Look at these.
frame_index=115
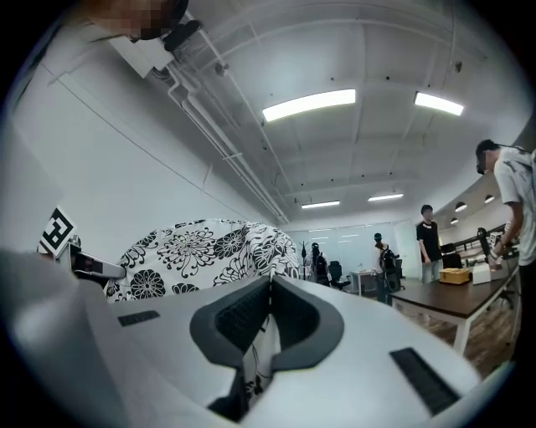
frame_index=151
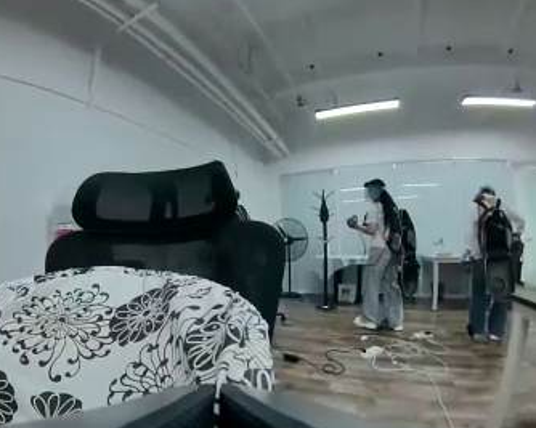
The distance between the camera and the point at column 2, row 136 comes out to 82 centimetres.
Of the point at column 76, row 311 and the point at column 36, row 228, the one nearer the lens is the point at column 76, row 311.
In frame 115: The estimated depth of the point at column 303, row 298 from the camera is 7 centimetres.
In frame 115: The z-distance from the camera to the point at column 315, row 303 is 6 centimetres.
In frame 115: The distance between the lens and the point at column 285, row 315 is 8 centimetres.
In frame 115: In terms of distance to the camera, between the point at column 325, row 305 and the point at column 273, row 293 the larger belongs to the point at column 273, row 293.
